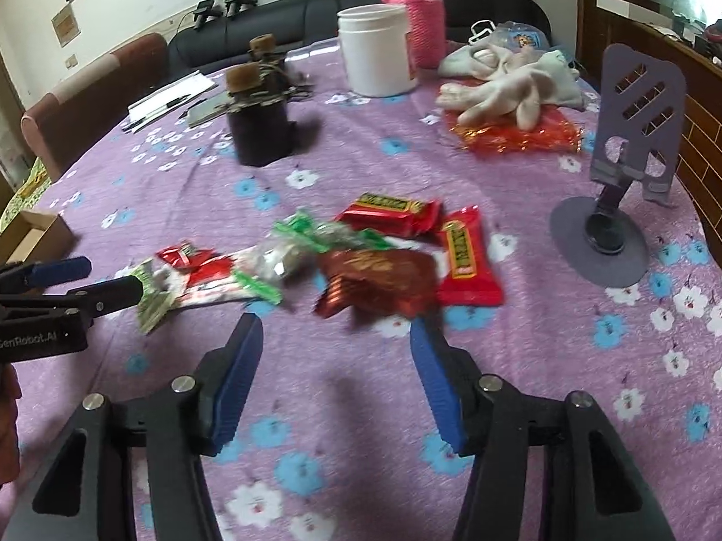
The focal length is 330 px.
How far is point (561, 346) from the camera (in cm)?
12.8
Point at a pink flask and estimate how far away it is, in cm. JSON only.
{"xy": [416, 17], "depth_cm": 34.2}
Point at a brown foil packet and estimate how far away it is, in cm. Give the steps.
Position in the image: (377, 281)
Endpoints: (327, 283), (438, 283)
Size in the image = 438 − 327 = 111 px
Real size ≈ 5.5 cm
Distance = focal length × real size / size in the image = 330 × 5.5 / 111 = 16.4 cm
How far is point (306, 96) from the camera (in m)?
0.393
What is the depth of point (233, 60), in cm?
130.2
